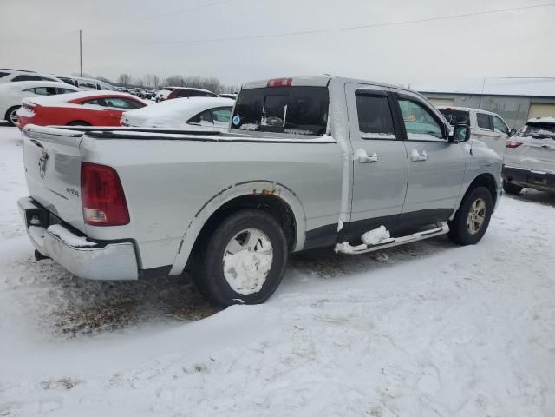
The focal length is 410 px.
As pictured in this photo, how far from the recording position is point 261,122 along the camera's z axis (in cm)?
435

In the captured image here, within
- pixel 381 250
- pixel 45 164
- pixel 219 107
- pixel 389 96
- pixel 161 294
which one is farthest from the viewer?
pixel 219 107

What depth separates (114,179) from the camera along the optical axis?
244cm

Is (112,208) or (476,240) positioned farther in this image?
(476,240)

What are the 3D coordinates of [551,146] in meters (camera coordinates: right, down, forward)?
(5.78, -1.31, 8.61)

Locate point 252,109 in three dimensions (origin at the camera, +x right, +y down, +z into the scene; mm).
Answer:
(-271, -1089, 4480)

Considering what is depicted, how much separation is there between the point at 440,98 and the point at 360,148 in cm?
3370

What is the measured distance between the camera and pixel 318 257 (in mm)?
4656

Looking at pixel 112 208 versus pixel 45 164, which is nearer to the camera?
pixel 112 208

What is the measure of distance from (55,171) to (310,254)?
9.26 feet

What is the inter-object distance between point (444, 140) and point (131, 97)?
8520mm

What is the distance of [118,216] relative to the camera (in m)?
2.51

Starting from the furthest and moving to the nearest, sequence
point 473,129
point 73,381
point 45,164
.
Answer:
1. point 473,129
2. point 45,164
3. point 73,381

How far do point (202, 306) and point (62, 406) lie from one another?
135 centimetres

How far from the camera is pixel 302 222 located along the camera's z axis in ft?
11.4

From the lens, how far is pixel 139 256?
2658 mm

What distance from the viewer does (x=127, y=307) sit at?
327 centimetres

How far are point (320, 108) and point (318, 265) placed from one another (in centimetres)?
166

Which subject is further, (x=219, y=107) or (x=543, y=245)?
(x=219, y=107)

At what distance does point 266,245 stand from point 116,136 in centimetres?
141

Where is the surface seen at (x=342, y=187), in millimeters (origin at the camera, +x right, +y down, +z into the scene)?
(576, -190, 3645)

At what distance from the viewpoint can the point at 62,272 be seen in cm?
369

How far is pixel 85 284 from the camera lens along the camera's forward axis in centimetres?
351
